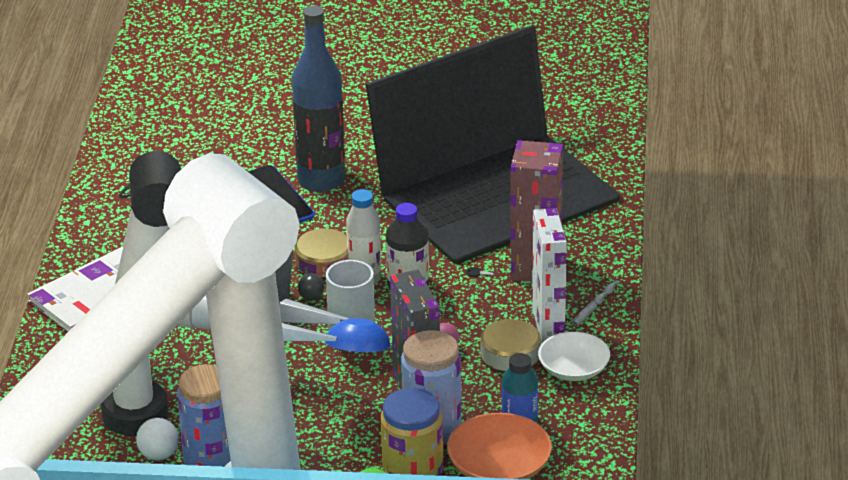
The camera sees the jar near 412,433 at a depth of 3.51 m.
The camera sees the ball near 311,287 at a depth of 3.88 m.
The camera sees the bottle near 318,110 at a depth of 4.04 m.
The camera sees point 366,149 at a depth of 4.22 m.
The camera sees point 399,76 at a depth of 4.04 m.
